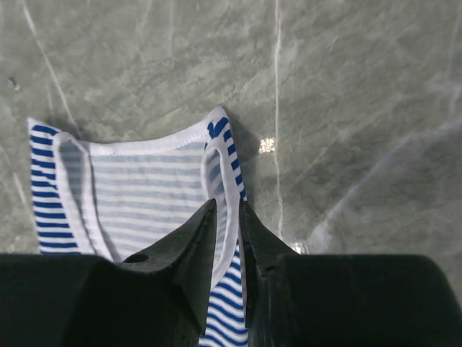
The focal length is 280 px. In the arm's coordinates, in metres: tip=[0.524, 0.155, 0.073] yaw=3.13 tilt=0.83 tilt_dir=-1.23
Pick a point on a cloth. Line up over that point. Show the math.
Cloth: at (106, 200)
Spot straight below the gripper: (255, 191)
Error right in the picture ≈ -0.131 m
Error up in the picture ≈ -0.016 m
Picture right, in the arm's axes = (cos(yaw), sin(yaw)) = (cos(3.13), sin(3.13)) = (-1.000, 0.012)
Picture up, in the arm's axes = (-sin(yaw), cos(yaw)) = (-0.012, -1.000)
Move = error right × picture right + error up × picture up = -0.131 × (-1.000, 0.012) + (-0.016) × (-0.012, -1.000) = (0.131, 0.014) m
New position = tip + move = (0.524, 0.155) + (0.131, 0.014) = (0.655, 0.169) m
Distance to move = √(0.131² + 0.014²) = 0.132 m
Lined up already (within 0.02 m)? 0.132 ≥ 0.02, so no
